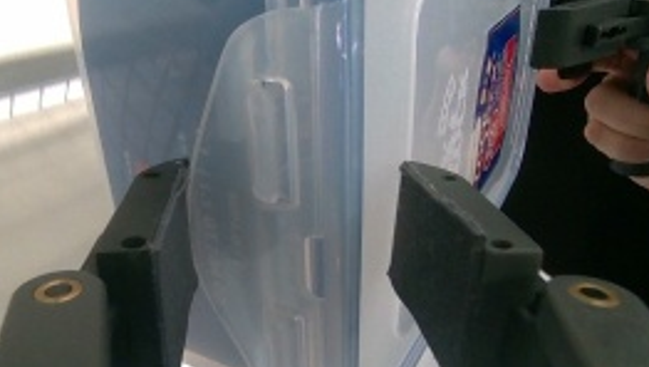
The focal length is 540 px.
How far from the camera would you say the spot at (90, 11) is? Round it.
Answer:
Approximately 5 inches
distance from the spot at (313, 340) to the spot at (90, 11)? Round it.
Answer:
Approximately 4 inches
Estimate the distance from the camera to the spot at (414, 212). Round it.
Answer:
Approximately 4 inches
The spot at (352, 331) or the spot at (130, 301): which one is farther away from the camera?
Answer:
The spot at (352, 331)
Estimate depth: the spot at (256, 338). Round it.
Answer:
Approximately 6 inches
What's the 3D distance the spot at (130, 301) to the spot at (414, 212)? Round it.
Answer:
Approximately 2 inches
Work out how far the spot at (26, 23) is from the spot at (352, 331). Round it.
Answer:
Approximately 20 inches
